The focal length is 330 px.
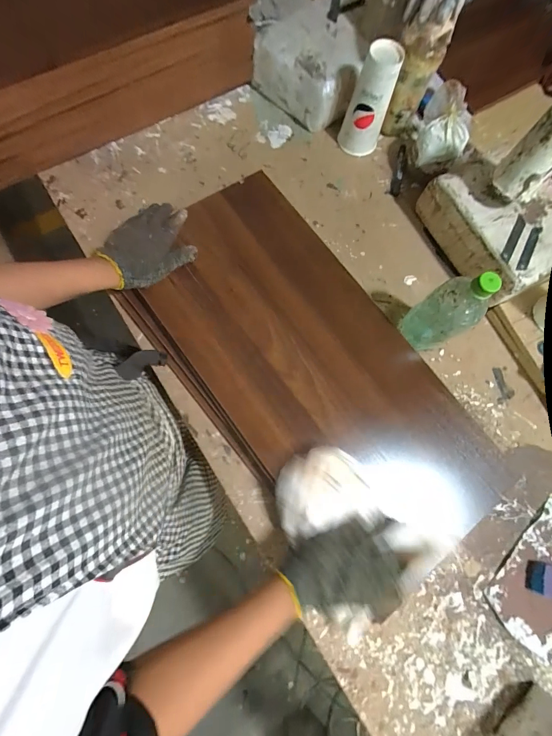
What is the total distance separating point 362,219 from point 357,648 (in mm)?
737

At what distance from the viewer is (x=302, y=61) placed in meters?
0.607

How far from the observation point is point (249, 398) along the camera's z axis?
0.518 m

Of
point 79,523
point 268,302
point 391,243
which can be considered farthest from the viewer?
point 391,243

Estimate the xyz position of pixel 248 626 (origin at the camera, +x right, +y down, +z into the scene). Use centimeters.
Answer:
(-3.1, 29.5, 37.8)

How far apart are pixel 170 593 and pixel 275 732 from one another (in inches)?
24.60

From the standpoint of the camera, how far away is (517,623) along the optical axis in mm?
523

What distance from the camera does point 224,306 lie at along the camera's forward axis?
55.7 cm

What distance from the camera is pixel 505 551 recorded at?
1.805 ft

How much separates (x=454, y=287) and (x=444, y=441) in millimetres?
243

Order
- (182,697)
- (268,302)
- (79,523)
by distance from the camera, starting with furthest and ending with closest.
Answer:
(268,302)
(182,697)
(79,523)

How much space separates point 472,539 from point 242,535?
92.2 centimetres

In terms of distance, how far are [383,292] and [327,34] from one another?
1.670 feet

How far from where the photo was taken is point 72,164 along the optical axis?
0.653 m

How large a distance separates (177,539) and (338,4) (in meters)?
0.975

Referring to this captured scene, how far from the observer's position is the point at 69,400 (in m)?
0.249

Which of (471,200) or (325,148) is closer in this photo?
(471,200)

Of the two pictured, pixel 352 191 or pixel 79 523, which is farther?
pixel 352 191

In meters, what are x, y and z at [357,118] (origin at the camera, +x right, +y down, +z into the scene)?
(0.155, -0.474, 0.629)

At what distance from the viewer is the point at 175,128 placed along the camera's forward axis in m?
0.693

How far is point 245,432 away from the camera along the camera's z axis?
0.515m

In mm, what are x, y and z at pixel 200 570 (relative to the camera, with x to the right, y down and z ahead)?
(-283, 754, 1235)

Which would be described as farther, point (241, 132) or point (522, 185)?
point (241, 132)
